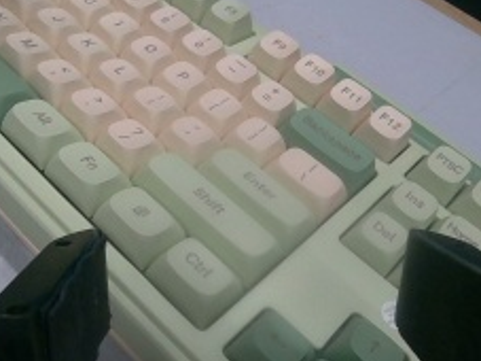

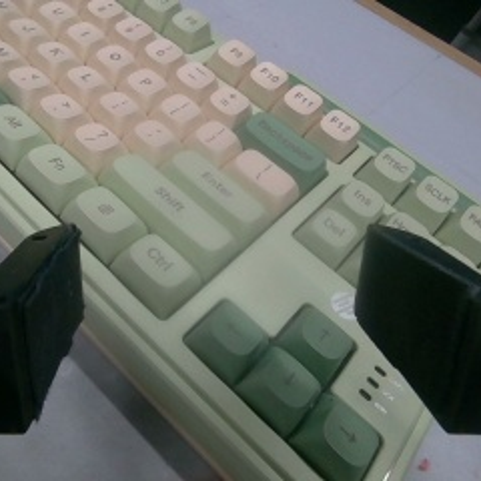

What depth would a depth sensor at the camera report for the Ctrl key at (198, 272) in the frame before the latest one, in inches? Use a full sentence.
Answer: The depth at the Ctrl key at (198, 272) in the frame before the latest one is 4.9 inches.
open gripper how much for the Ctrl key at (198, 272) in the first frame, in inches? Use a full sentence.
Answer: The width of the Ctrl key at (198, 272) in the first frame is 0.9 inches.
